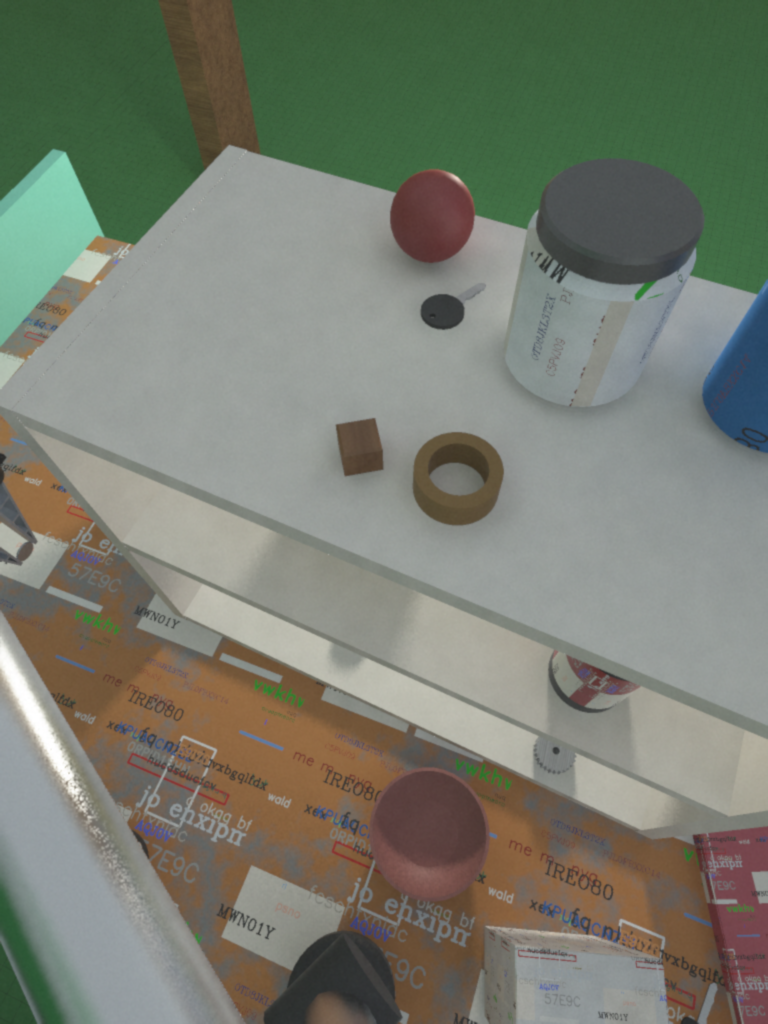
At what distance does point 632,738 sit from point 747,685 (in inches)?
7.02

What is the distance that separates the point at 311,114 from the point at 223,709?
2454 millimetres

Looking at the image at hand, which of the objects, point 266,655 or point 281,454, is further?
point 266,655

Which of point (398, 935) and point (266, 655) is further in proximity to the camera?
point (266, 655)

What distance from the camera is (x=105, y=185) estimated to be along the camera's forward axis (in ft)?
7.408

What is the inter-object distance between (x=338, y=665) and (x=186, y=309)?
0.389m

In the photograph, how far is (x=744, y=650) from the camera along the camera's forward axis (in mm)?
310

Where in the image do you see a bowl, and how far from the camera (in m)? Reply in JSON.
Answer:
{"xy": [429, 834], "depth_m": 0.605}

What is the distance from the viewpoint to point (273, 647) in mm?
680

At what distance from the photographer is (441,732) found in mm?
637

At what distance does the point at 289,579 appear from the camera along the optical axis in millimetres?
524

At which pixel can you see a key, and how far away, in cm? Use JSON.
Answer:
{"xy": [447, 308], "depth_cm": 41.6}

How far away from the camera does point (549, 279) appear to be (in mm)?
314

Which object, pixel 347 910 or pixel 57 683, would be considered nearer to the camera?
pixel 347 910

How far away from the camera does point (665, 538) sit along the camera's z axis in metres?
0.339

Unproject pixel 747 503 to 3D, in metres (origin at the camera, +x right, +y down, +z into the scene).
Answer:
(0.194, -0.005, 0.348)

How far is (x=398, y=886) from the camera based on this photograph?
559mm

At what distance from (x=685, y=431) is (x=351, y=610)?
27.1 centimetres

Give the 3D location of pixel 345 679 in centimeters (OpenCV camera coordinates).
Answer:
(-3.9, 17.0, 66.3)
